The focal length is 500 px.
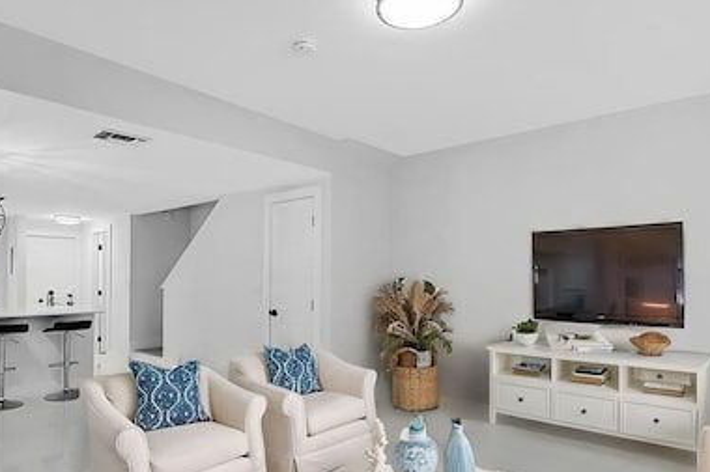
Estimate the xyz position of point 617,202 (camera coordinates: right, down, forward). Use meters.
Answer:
(2.05, -0.24, 4.29)

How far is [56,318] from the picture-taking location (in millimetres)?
5366

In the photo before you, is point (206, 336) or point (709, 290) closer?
point (709, 290)

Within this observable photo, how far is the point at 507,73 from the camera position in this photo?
334cm

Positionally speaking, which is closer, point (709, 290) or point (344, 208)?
point (709, 290)

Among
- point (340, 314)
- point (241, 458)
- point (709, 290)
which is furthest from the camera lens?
point (340, 314)

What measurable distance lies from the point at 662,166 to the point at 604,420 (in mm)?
1944

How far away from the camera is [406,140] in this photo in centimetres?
480

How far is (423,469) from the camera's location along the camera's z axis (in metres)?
2.04

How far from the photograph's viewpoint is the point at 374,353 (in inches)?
198

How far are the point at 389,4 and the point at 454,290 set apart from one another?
3.22m

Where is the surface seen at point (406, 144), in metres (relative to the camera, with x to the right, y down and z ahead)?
(0.45, -0.84, 4.93)

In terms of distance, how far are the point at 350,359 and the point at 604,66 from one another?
9.92 ft

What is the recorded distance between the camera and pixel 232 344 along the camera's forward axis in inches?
220

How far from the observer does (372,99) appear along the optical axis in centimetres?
370

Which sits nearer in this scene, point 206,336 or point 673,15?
point 673,15

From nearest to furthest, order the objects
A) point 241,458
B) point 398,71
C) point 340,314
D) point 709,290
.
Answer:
point 241,458 → point 398,71 → point 709,290 → point 340,314

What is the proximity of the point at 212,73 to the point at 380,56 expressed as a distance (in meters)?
1.02

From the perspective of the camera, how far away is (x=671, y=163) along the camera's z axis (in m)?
4.08

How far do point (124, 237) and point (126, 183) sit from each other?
113 inches

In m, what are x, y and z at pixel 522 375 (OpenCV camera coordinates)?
(1.35, 1.17, 4.22)

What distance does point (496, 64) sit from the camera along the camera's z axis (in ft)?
10.4

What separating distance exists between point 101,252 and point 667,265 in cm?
755
